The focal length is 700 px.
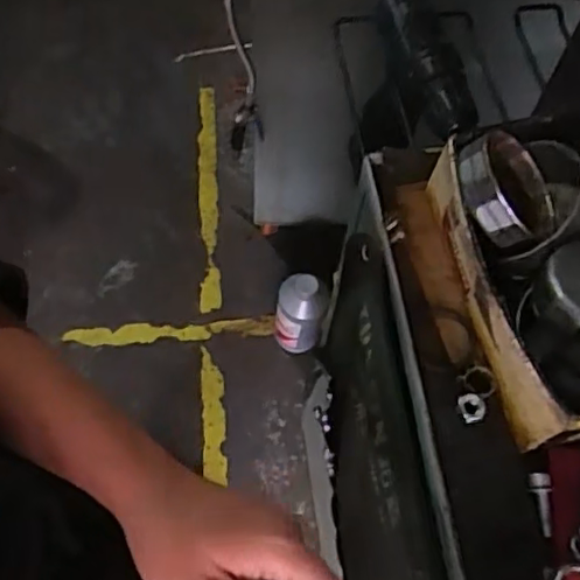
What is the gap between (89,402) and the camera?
38.6cm

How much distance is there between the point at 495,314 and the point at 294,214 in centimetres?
99.4

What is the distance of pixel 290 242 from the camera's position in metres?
1.557

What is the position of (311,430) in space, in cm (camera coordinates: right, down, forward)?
(4.0, 27.6, 140.9)

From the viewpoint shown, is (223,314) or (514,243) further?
(223,314)

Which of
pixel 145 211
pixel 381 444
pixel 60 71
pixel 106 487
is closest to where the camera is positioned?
pixel 106 487

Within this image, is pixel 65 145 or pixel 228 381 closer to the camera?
pixel 228 381

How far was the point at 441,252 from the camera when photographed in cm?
51.8

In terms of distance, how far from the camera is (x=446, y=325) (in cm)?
49.2

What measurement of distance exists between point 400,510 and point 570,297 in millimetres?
184

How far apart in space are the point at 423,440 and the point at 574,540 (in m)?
0.102

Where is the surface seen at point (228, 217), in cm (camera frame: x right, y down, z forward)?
(-15.2, -17.7, 169.4)

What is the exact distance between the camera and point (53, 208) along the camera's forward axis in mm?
1649

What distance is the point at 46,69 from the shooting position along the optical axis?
1826mm

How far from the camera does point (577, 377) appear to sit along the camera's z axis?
40.5 centimetres

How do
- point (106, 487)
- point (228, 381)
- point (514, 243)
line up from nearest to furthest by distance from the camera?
point (106, 487) < point (514, 243) < point (228, 381)

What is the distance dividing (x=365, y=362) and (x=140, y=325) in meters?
1.067

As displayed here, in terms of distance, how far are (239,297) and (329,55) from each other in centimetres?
73.8

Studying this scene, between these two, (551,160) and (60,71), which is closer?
(551,160)

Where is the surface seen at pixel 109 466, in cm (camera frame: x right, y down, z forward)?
(-9.5, 9.2, 36.9)

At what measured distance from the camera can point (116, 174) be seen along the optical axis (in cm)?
170.9

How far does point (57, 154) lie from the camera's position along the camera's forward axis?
170.3 centimetres

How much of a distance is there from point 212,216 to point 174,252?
0.501 feet
